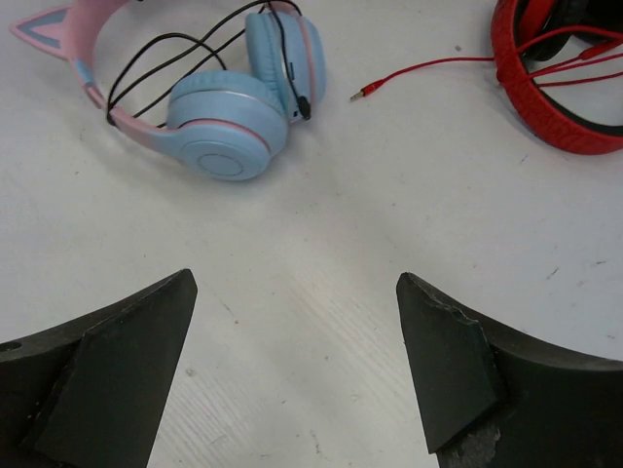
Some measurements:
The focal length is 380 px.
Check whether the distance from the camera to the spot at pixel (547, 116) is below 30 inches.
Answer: yes
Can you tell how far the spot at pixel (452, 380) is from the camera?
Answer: about 3.8 inches
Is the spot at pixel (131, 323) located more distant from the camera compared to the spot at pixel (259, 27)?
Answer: no
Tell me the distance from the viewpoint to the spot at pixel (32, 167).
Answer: about 12.4 inches
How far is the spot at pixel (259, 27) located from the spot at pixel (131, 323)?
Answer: about 9.5 inches
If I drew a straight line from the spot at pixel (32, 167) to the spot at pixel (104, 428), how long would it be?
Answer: about 12.4 inches
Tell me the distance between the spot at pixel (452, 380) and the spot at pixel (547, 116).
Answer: about 12.1 inches
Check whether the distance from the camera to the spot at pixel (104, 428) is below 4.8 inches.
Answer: yes
